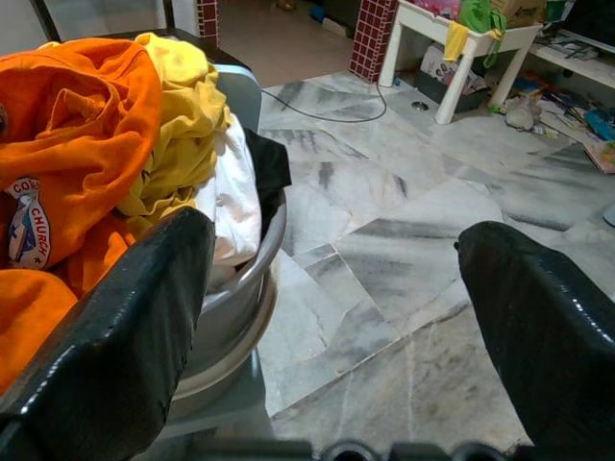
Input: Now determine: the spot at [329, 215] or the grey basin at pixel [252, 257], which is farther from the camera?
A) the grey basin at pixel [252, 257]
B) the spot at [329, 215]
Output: B)
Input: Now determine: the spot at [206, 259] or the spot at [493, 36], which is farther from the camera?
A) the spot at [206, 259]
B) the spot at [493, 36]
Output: B)
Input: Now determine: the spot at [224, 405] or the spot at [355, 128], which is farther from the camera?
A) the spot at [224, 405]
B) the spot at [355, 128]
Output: B)
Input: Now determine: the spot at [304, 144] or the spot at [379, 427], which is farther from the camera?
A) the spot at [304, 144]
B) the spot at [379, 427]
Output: A)
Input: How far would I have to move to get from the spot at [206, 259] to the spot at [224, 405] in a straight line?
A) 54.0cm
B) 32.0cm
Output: A)
